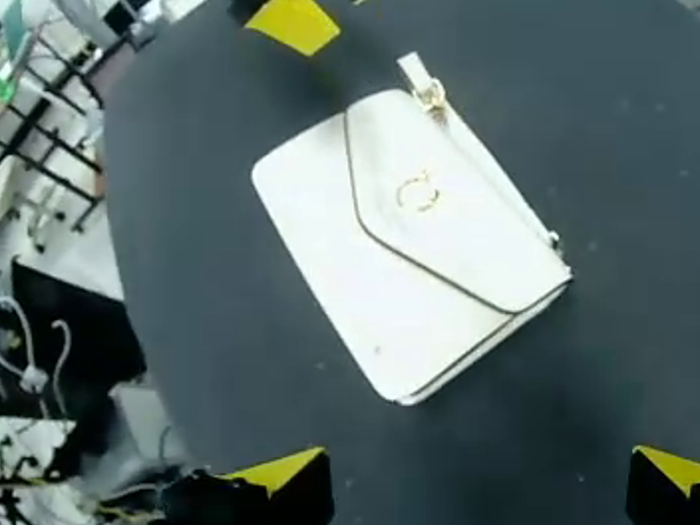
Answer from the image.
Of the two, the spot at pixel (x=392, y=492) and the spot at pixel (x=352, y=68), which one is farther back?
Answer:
The spot at pixel (x=352, y=68) is more distant.
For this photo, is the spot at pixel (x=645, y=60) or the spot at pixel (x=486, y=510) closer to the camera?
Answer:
That would be the spot at pixel (x=486, y=510).
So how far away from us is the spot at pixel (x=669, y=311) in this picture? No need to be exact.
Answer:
Looks like 228mm.
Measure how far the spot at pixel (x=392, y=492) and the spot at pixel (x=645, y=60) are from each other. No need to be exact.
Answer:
Roughly 436mm in a straight line.
